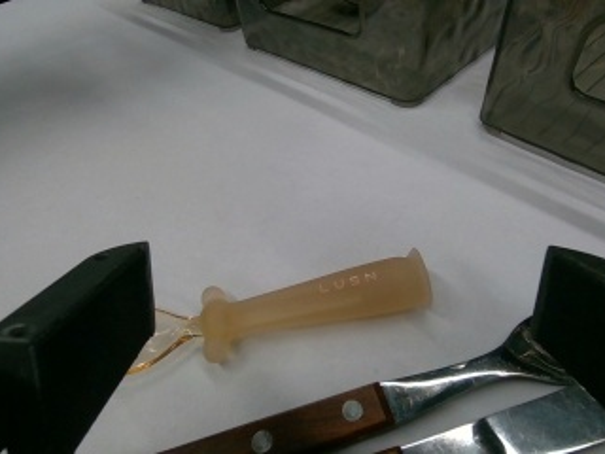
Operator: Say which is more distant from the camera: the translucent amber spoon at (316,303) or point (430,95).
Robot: point (430,95)
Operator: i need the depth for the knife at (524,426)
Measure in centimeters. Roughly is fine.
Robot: 11
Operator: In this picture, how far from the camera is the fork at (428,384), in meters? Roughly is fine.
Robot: 0.12
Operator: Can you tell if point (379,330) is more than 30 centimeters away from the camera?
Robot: No.
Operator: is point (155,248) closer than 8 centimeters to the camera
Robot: No.
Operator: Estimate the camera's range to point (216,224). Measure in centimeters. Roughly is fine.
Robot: 18
